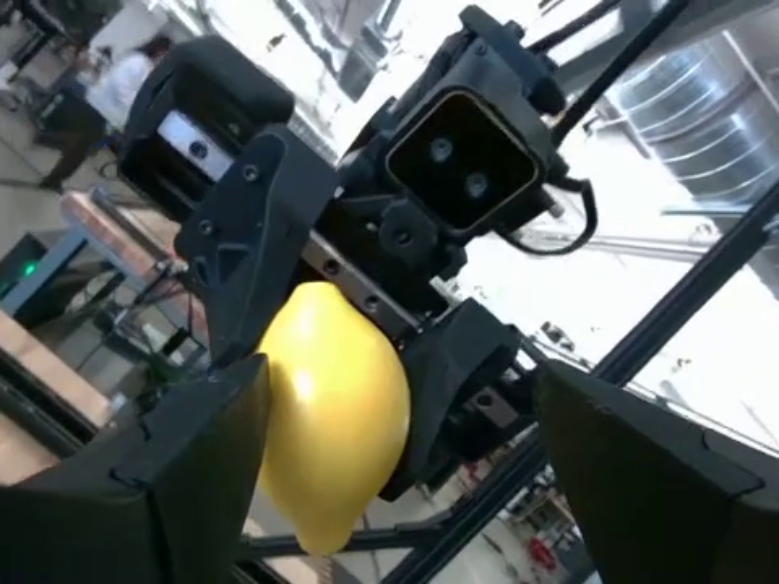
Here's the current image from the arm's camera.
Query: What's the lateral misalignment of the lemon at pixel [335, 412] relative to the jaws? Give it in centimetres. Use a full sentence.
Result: Measured sideways from the fingers, the position of the lemon at pixel [335, 412] is 1.4 centimetres to the left.
